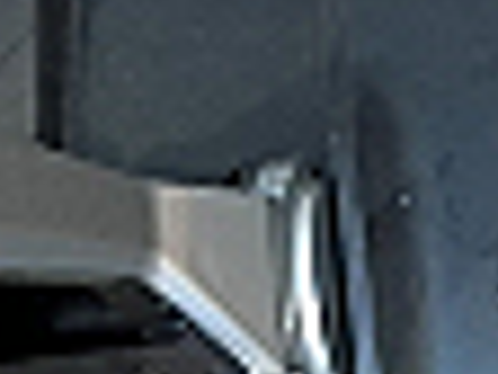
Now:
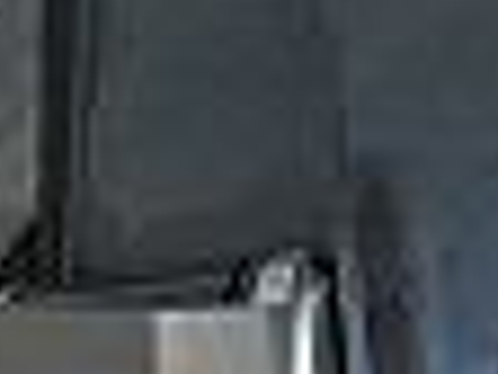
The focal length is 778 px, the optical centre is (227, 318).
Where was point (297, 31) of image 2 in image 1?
out of view
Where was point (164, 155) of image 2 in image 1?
[161, 80]
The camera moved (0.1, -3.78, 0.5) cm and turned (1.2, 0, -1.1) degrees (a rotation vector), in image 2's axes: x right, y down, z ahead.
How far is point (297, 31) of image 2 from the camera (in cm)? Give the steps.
In image 1: out of view, so can't triangulate
Depth by eye ≈ 46.3 cm
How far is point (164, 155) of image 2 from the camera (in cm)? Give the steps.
In image 1: (161, 80)
Lens distortion: small
With the camera's turn undone = (161, 80) rotated by (-1.2, 0, 1.1) degrees = (166, 96)
Shift in y = 96 - 155 = -59 px
Pixels from centre = 96 - 318 = -222 px
Depth = (focal length × move down - pixels from centre × move ahead) / shift = (778 × (-3.78) - (-222) × 0.5) / (-59) = (-2940.84 - (-111)) / (-59) = -2829.84 / (-59) = 48.0 cm
